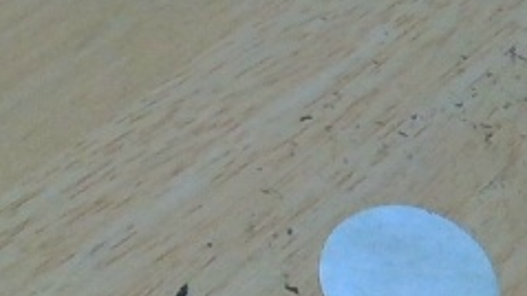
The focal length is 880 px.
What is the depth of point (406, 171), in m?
0.132
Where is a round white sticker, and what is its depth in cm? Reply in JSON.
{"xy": [411, 277], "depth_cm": 11.9}
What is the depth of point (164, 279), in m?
0.118
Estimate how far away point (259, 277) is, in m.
0.119
